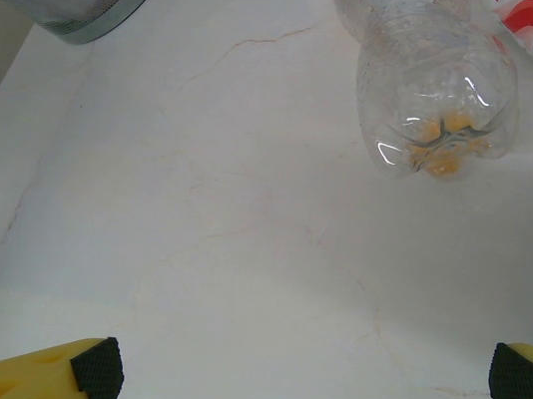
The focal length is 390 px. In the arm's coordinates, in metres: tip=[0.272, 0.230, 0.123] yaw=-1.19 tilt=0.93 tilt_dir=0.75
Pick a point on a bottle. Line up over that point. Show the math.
Bottle: at (436, 89)
Where the gripper would land: (405, 367)
Gap right in the picture: about 0.035 m
Gap up in the picture: about 0.106 m
Picture right, in the arm's axes = (cos(yaw), sin(yaw)) = (cos(-1.19), sin(-1.19)) = (0.372, -0.928)
Picture up, in the arm's axes = (-sin(yaw), cos(yaw)) = (0.928, 0.372)
Move = gap right * picture right + gap up * picture up = 0.035 * (0.372, -0.928) + 0.106 * (0.928, 0.372) = (0.111, 0.007) m
Target = tip + move = (0.272, 0.230) + (0.111, 0.007) = (0.383, 0.237) m
Distance to move = sqrt(0.111^2 + 0.007^2) = 0.111 m
Lined up to begin with (within 0.02 m)? 0.111 >= 0.02, so no
